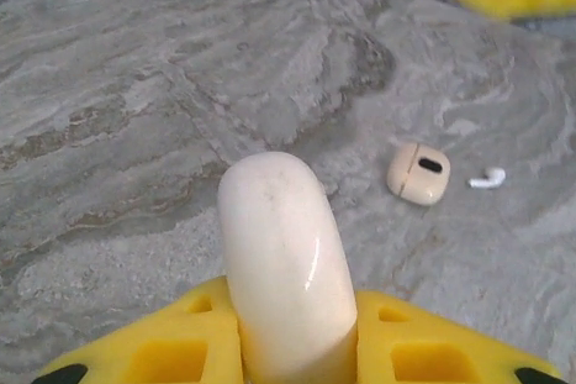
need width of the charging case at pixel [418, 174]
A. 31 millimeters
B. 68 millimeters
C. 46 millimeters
C.

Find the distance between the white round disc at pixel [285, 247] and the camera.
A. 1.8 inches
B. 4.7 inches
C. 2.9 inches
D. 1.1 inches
C.

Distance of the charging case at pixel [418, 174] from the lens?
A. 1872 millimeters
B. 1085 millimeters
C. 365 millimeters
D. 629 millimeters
C.

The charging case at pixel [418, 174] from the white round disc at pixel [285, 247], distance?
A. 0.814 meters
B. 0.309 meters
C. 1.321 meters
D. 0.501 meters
B.

